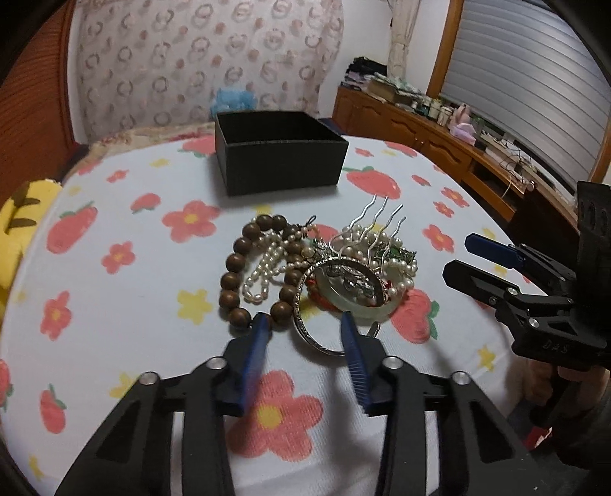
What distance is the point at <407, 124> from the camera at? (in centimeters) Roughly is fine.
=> 135 centimeters
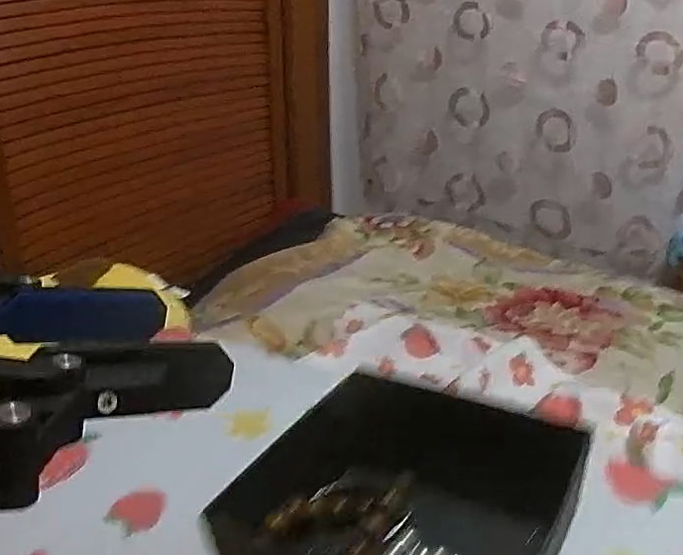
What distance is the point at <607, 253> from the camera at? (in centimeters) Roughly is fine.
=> 202 centimeters
